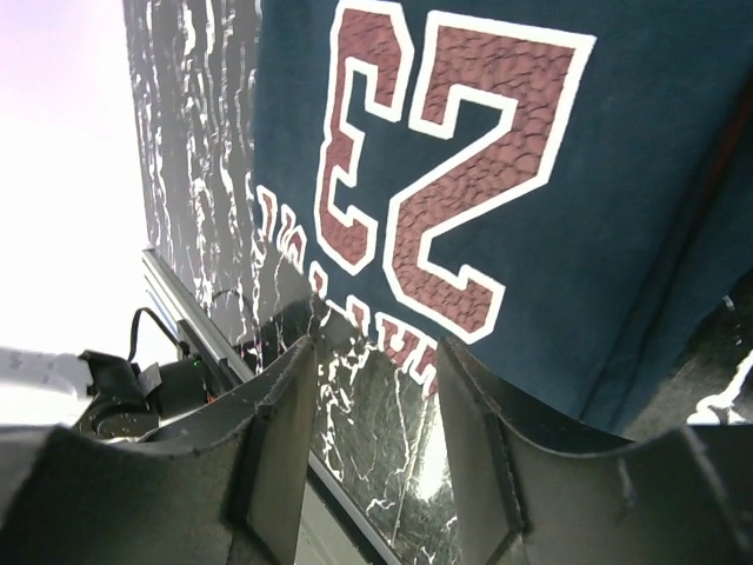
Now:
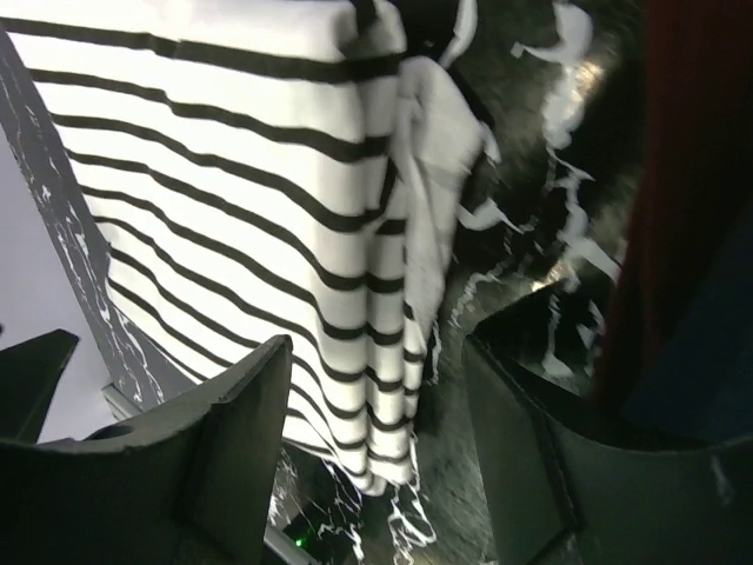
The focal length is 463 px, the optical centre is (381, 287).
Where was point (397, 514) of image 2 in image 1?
[253, 246]
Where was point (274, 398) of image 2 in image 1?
on the gripper
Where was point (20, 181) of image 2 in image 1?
[128, 77]
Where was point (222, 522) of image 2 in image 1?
on the gripper
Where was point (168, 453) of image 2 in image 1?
on the gripper
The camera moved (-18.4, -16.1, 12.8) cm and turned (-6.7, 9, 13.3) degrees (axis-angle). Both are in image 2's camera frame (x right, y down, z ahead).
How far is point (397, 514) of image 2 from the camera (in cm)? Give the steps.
In image 1: (253, 246)
Lens distortion: small
Corrected for the turn = (253, 246) rotated by (6.7, -9, -13.3) degrees = (155, 229)
Shift in y = 229 - 514 = -285 px
Pixels from centre = 229 - 287 = -58 px
Depth = (focal length * move down - pixels from centre * move ahead) / shift = (463 * (-16.1) - (-58) * 12.8) / (-285) = (-7454.3 - (-742.4)) / (-285) = -6711.9 / (-285) = 23.6 cm
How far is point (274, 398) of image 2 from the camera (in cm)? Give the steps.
In image 1: it moves with the camera, so can't triangulate
Depth ≈ 11.9 cm
